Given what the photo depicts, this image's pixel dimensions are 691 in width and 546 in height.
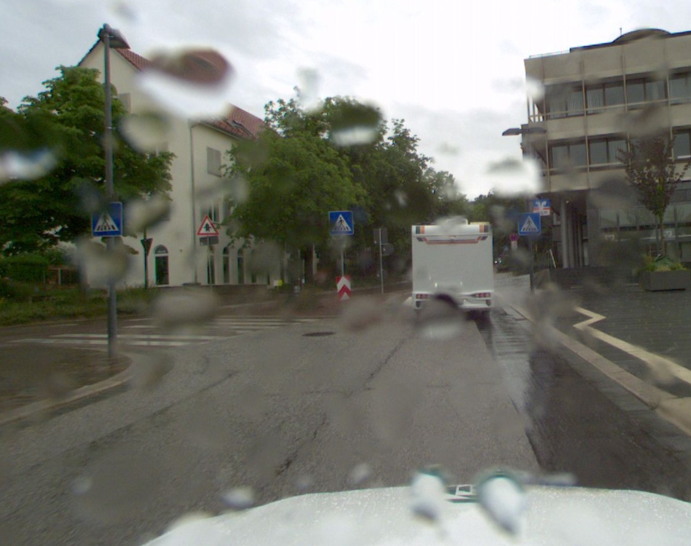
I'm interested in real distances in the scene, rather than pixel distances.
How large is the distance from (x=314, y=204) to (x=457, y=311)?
287 inches

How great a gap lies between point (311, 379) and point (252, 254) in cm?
4381

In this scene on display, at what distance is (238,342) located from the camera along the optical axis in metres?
13.5

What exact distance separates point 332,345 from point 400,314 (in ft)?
23.5

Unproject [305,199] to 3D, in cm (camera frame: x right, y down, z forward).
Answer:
(-133, -266, 2237)

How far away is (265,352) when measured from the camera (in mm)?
11405

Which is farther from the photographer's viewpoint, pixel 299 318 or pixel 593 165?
pixel 593 165

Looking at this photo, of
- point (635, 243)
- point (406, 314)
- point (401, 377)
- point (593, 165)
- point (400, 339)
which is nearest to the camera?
point (401, 377)

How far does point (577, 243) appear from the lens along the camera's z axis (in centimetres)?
4454

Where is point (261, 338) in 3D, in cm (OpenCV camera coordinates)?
(-177, 142, 1385)

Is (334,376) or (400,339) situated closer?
(334,376)

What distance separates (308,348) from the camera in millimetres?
11629

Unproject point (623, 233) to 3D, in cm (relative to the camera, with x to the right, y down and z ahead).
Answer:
(1503, -210, 3026)

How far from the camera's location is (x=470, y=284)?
51.4 ft

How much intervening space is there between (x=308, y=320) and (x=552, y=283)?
12638 millimetres

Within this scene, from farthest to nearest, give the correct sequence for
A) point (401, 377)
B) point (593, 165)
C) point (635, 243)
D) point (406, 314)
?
point (593, 165) → point (635, 243) → point (406, 314) → point (401, 377)

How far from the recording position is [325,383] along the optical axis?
8019 mm

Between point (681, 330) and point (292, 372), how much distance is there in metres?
7.29

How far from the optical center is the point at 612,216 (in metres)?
30.5

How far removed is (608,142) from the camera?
115 feet

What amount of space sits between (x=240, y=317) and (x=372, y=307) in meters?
4.41

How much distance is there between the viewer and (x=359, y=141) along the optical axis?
35607 millimetres

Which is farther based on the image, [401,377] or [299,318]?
[299,318]
